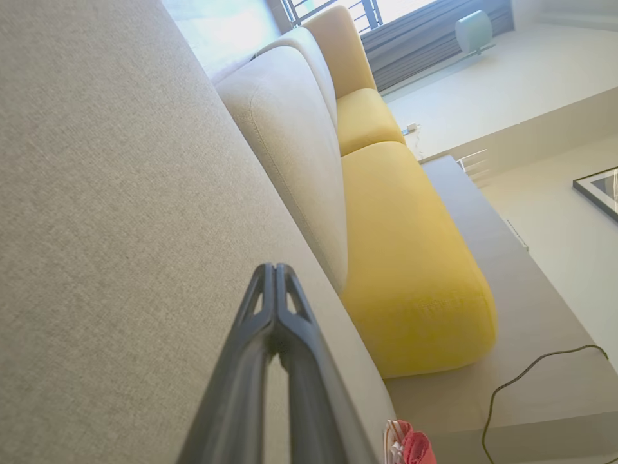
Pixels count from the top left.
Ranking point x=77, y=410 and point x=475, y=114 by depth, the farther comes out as point x=475, y=114.
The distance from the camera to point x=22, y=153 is 13.6cm.
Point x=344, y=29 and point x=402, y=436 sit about 252.6cm from each other.
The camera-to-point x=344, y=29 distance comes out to 229.8cm.
